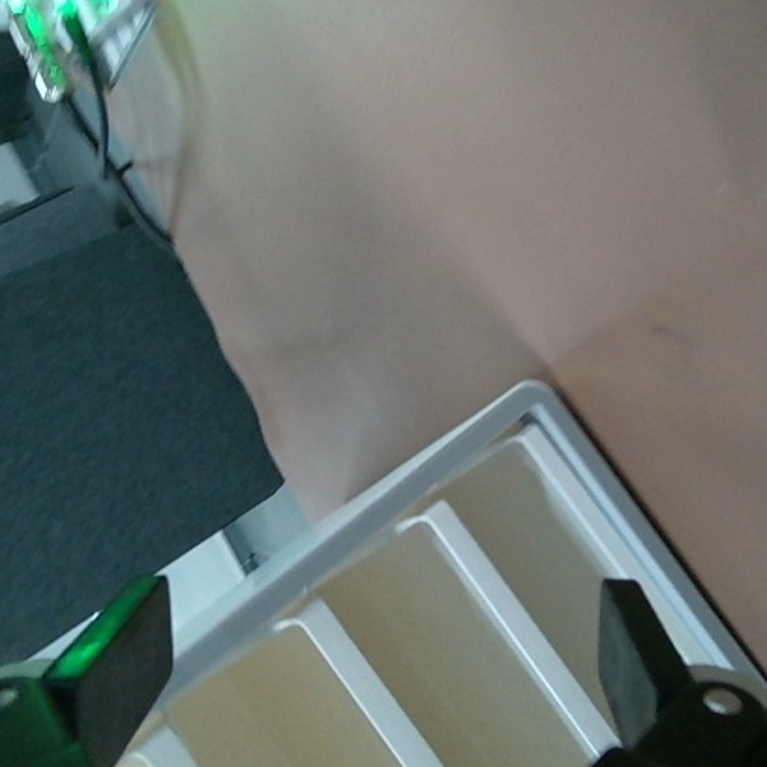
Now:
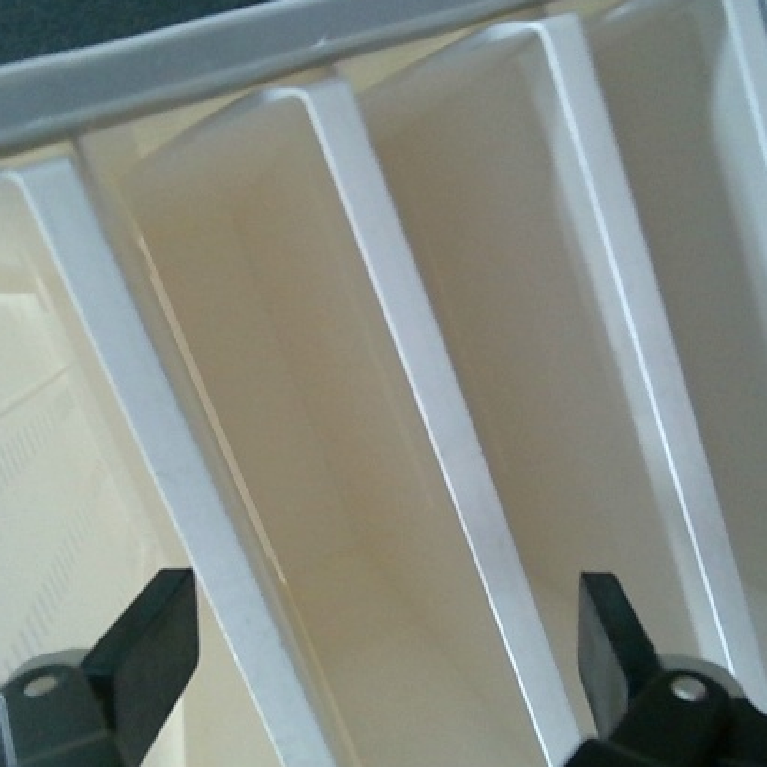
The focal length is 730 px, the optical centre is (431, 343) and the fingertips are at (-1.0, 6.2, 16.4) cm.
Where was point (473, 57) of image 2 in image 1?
[390, 545]
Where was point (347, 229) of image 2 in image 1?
[351, 701]
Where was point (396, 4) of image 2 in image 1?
[339, 547]
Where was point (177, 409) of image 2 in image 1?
out of view
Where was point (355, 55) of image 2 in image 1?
[323, 583]
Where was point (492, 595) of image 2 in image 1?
out of view
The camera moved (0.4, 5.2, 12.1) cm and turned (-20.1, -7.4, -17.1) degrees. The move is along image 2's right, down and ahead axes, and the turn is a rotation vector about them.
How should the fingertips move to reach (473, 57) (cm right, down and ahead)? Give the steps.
Same point in image 1: (390, 545)
Lens distortion: small
Without the rotation = (390, 545) rotated by (20.1, 7.4, 17.1) degrees = (466, 281)
Shift in y = 281 - 57 = 224 px
Pixels from centre = 281 - 343 = -62 px
Depth = (focal length * move down - pixels from centre * move ahead) / shift = (730 * 5.2 - (-62) * 12.1) / 224 = (3796 - (-750.2)) / 224 = 4546.2 / 224 = 20.3 cm
Right of the camera = (x - centre x) * depth / focal length = (473 - 431) * 20.3 / 730 = 1.2 cm
Down from the camera = (y - centre y) * depth / focal length = (57 - 343) * 20.3 / 730 = -8.0 cm
Offset = (right, down, depth) - fingertips = (1.2, -8.0, 20.3) - (-1.0, 6.2, 16.4) = (2.2, -14.2, 3.9) cm
Is that point where the fingertips would close? no
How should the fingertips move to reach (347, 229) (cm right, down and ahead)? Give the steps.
Same point in image 1: (351, 701)
Lens distortion: small
Without the rotation = (351, 701) rotated by (20.1, 7.4, 17.1) degrees = (393, 400)
Shift in y = 400 - 229 = 171 px
Pixels from centre = 400 - 343 = 57 px
Depth = (focal length * move down - pixels from centre * move ahead) / shift = (730 * 5.2 - 57 * 12.1) / 171 = (3796 - 689.7) / 171 = 3106.3 / 171 = 18.2 cm
Right of the camera = (x - centre x) * depth / focal length = (347 - 431) * 18.2 / 730 = -2.1 cm
Down from the camera = (y - centre y) * depth / focal length = (229 - 343) * 18.2 / 730 = -2.8 cm
Offset = (right, down, depth) - fingertips = (-2.1, -2.8, 18.2) - (-1.0, 6.2, 16.4) = (-1.1, -9.0, 1.8) cm
Is that point where the fingertips would close? no
